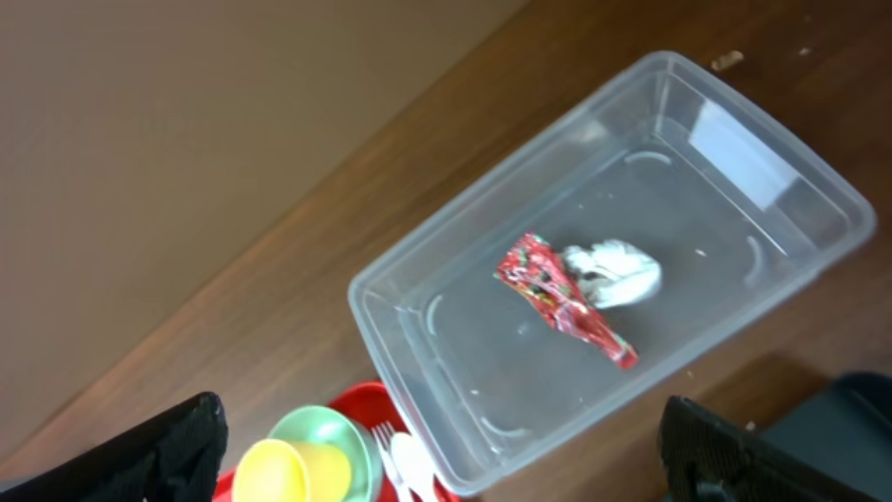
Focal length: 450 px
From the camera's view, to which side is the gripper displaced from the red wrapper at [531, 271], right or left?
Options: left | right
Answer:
left
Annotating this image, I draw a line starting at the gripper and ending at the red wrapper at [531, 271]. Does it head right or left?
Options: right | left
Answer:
right
